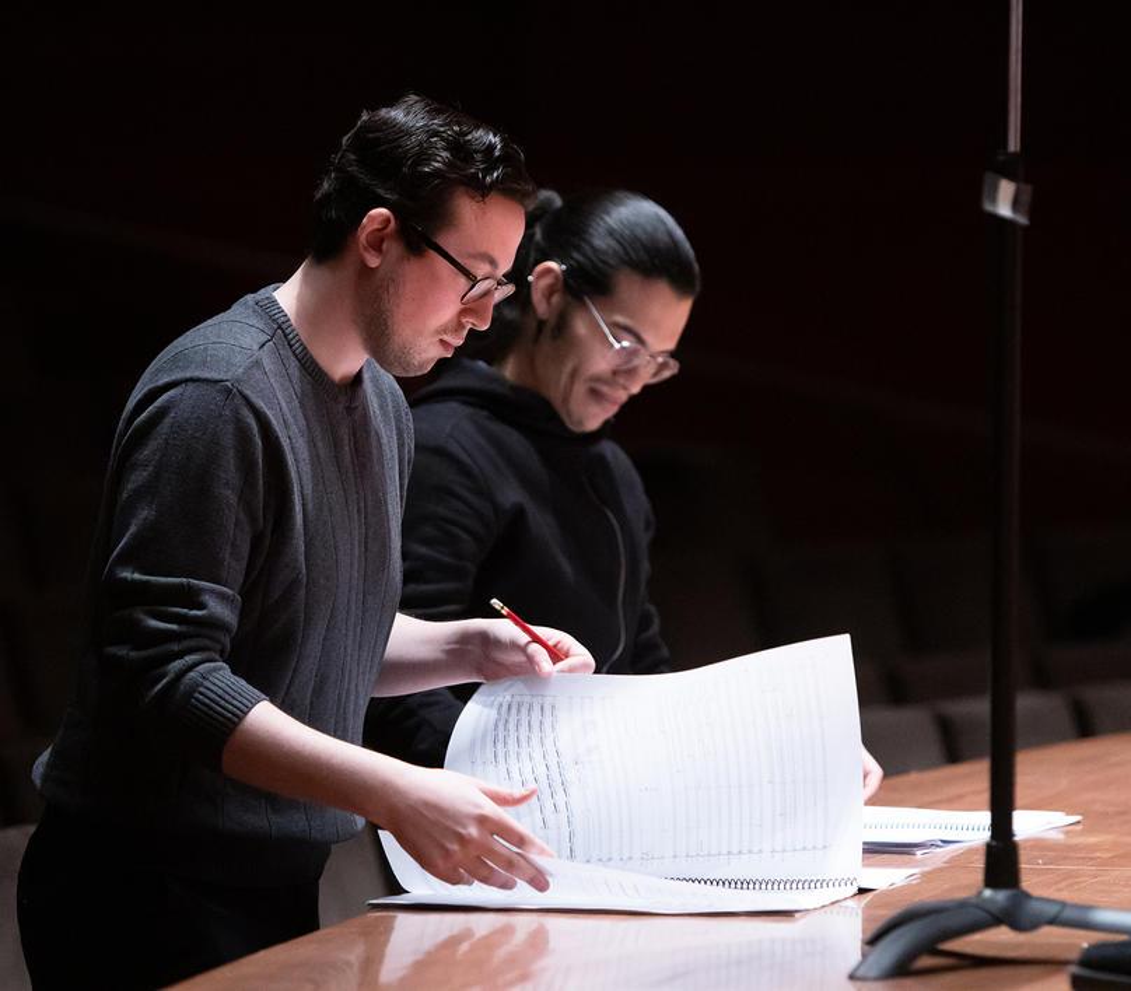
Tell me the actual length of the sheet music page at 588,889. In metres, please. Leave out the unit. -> 0.4
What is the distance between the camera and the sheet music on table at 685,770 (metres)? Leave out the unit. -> 2.5
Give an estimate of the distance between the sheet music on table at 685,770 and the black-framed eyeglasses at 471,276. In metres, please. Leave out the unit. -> 0.5
